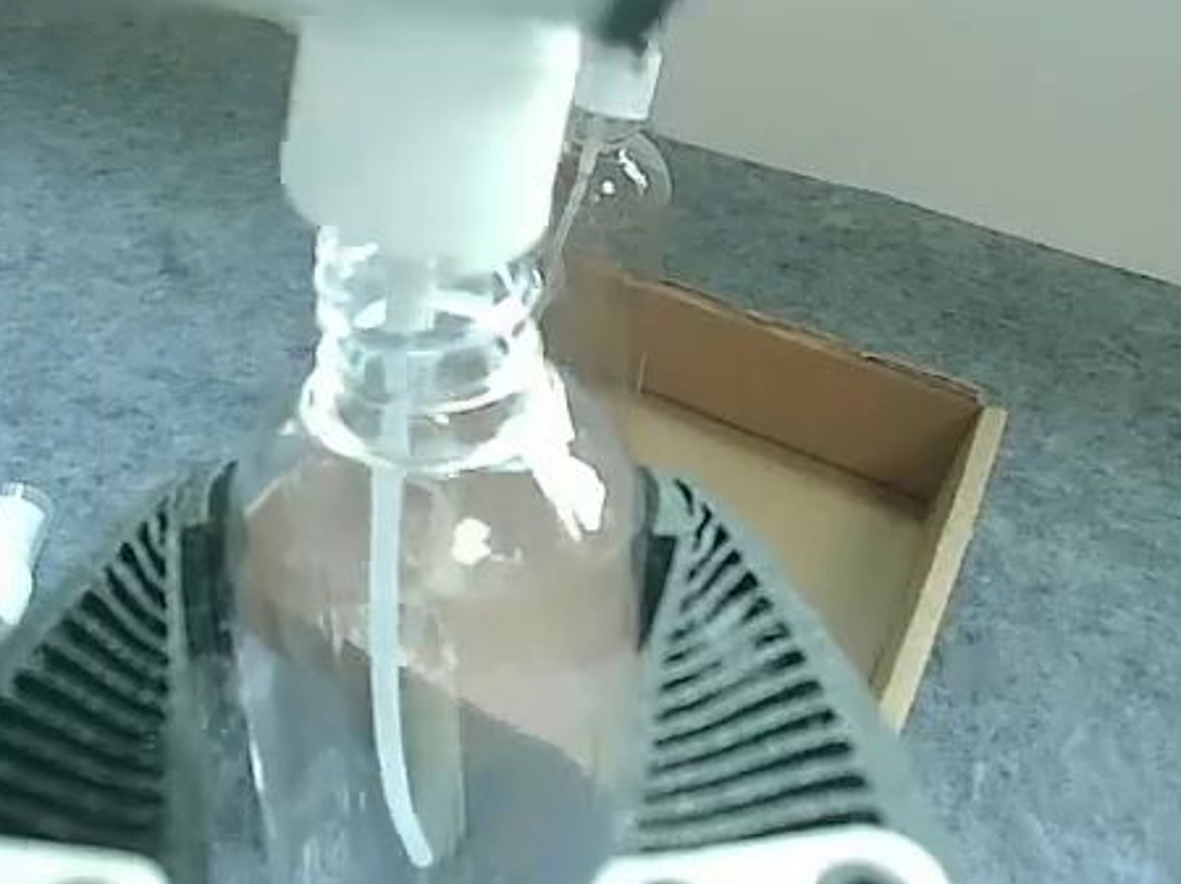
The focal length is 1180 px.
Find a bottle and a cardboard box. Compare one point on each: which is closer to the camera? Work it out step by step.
Bottle: at (439, 515), depth ≈ 10.3 cm
Cardboard box: at (854, 457), depth ≈ 34.1 cm
Compare the depths: 10.3 < 34.1
Closer to the camera: bottle
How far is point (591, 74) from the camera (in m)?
0.29
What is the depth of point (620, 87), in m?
0.29
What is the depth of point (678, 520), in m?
0.11
